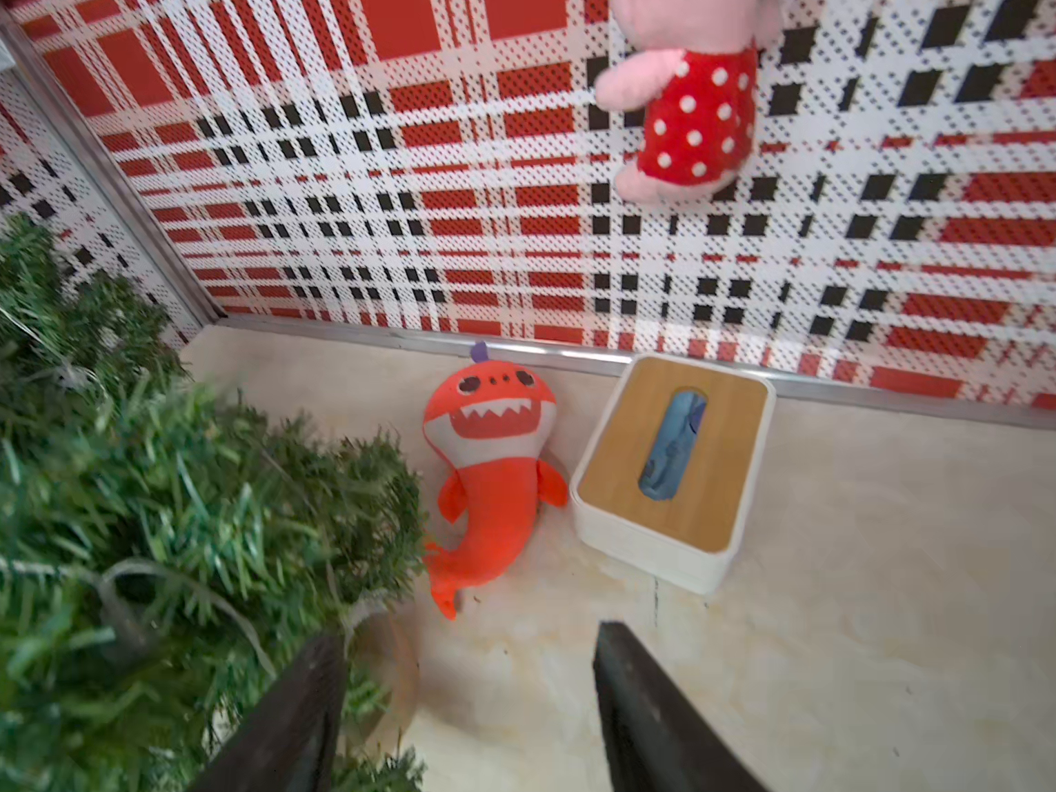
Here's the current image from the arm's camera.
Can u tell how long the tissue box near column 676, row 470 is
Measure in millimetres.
~186 mm
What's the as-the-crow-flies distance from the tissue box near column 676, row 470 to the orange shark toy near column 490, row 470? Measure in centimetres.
~15.2 cm
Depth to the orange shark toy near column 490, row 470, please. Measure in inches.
~15.8 in
